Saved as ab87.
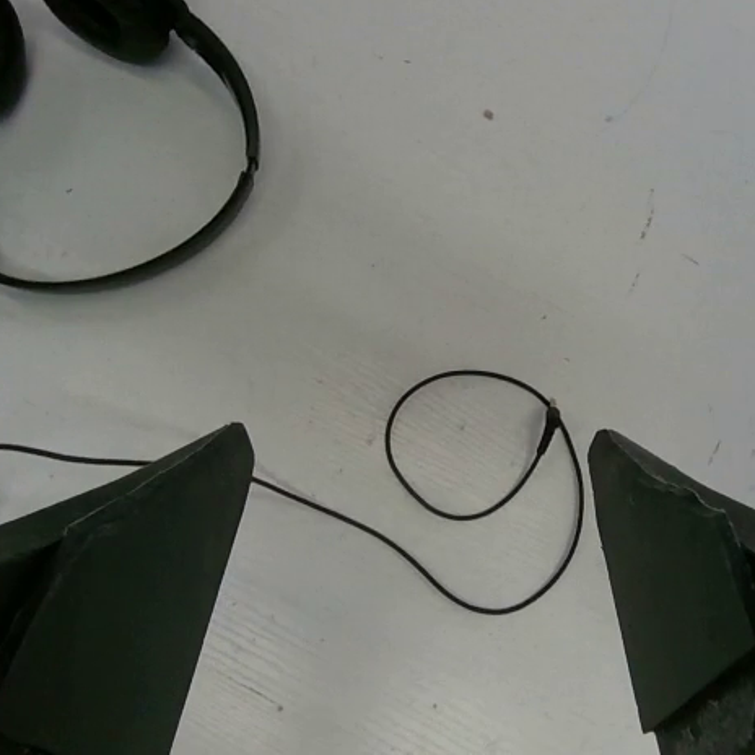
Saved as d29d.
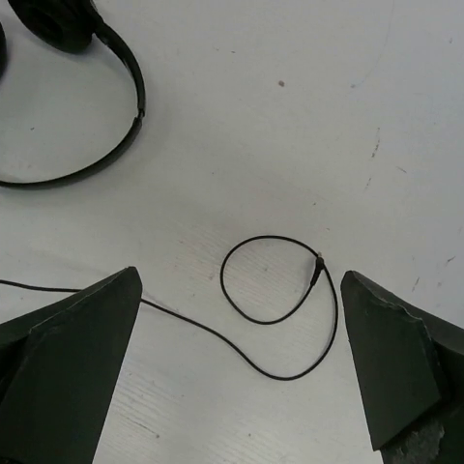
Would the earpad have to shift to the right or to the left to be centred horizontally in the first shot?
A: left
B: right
B: right
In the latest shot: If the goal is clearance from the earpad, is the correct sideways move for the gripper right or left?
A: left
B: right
B: right
